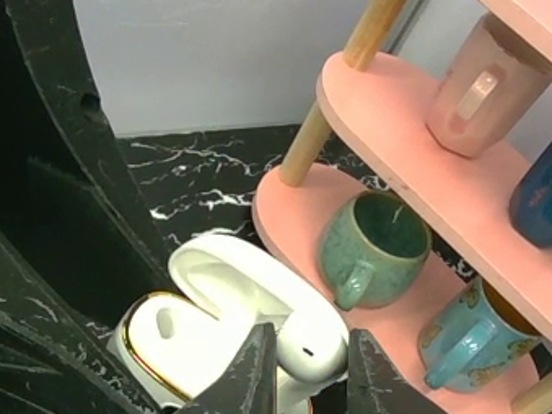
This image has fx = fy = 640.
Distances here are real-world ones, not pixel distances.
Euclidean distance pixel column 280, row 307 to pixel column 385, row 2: 48.0 centimeters
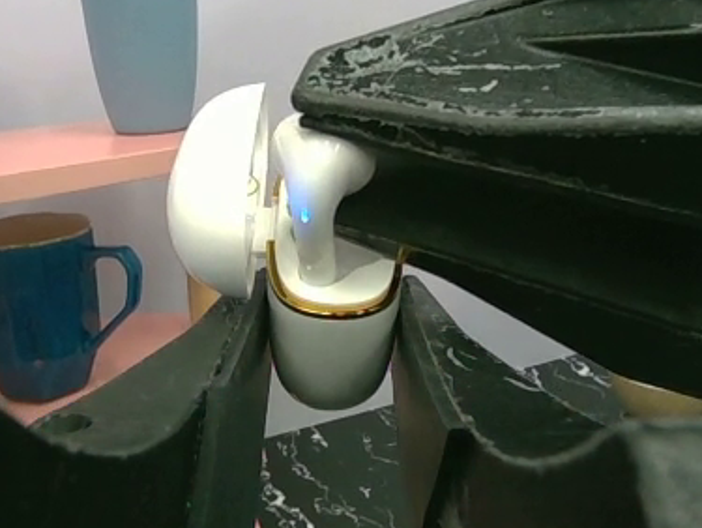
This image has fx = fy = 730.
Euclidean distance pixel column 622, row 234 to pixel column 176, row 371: 7.5 centimeters
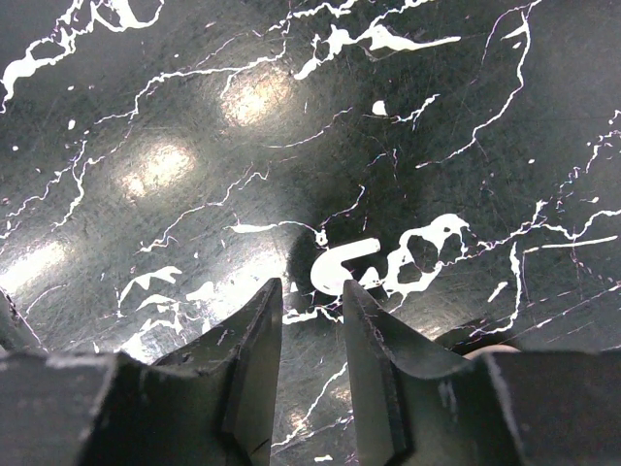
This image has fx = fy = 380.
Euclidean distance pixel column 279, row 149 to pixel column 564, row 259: 12.6 centimeters
